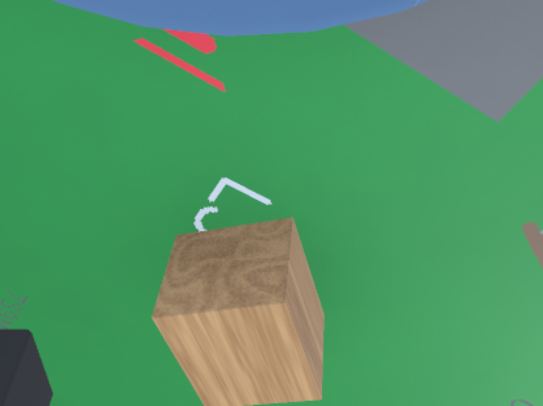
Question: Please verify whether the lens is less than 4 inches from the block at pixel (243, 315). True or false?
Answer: false

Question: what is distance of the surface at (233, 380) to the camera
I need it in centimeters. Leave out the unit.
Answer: 19.8

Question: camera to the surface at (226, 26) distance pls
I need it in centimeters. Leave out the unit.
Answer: 14.0

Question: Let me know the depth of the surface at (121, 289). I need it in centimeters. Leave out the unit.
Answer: 23.1

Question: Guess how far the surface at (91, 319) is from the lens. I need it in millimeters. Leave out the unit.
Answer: 244

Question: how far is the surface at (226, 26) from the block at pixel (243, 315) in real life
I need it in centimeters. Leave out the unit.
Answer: 8.2

